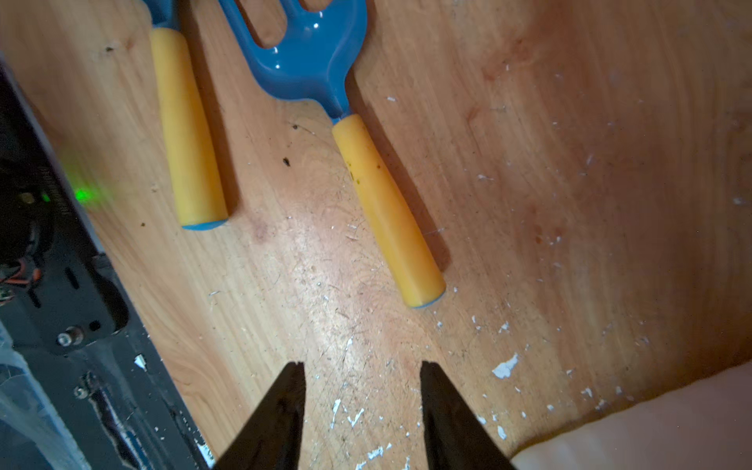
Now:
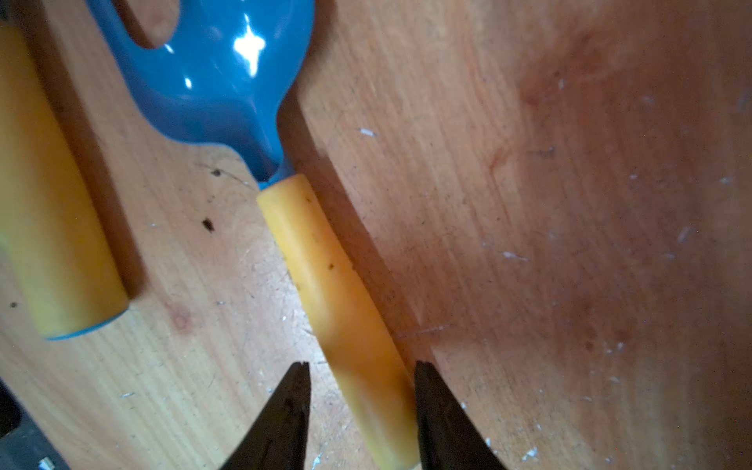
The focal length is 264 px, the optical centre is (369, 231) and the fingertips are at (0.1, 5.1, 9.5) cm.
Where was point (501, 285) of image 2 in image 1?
[477, 197]
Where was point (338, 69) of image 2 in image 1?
[375, 62]
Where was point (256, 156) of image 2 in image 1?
[330, 105]
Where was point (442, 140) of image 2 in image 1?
[437, 103]
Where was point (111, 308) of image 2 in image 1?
[220, 214]
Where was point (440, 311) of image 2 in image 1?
[437, 218]
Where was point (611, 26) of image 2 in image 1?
[533, 34]
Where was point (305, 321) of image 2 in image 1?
[346, 228]
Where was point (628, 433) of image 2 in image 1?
[570, 307]
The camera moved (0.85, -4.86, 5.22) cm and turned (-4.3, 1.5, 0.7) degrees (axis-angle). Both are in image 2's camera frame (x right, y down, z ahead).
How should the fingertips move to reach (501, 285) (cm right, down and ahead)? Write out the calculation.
Same point in image 1: (477, 197)
Lens distortion: small
Corrected for the turn = (477, 197) rotated by (4.3, -1.5, -0.7) degrees = (470, 176)
Parallax in y = 176 − 285 = -109 px
Pixels from centre = 176 − 231 = -55 px
Depth = (focal length × move down − pixels from centre × move ahead) / parallax = (264 × (-4.86) − (-55) × 5.22) / (-109) = (-1283.04 − (-287.1)) / (-109) = -995.94 / (-109) = 9.1 cm
Right of the camera = (x − centre x) × depth / focal length = (501 − 369) × 9.1 / 264 = 4.5 cm
Down from the camera = (y − centre y) × depth / focal length = (285 − 231) × 9.1 / 264 = 1.9 cm
Offset = (right, down, depth) − fingertips = (4.5, 1.9, 9.1) − (0.1, 5.1, 9.5) = (4.4, -3.2, -0.4) cm
Between the fingers? no
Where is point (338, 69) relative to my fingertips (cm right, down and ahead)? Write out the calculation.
Same point in image 1: (375, 62)
Lens distortion: small, but non-square pixels can throw off triangulation
Depth ≈ 8.7 cm
Right of the camera ≈ -1.0 cm
Down from the camera ≈ -5.0 cm
Offset = (right, down, depth) − fingertips = (-1.0, -5.0, 8.7) − (0.1, 5.1, 9.5) = (-1.1, -10.1, -0.8) cm
Between the fingers? no
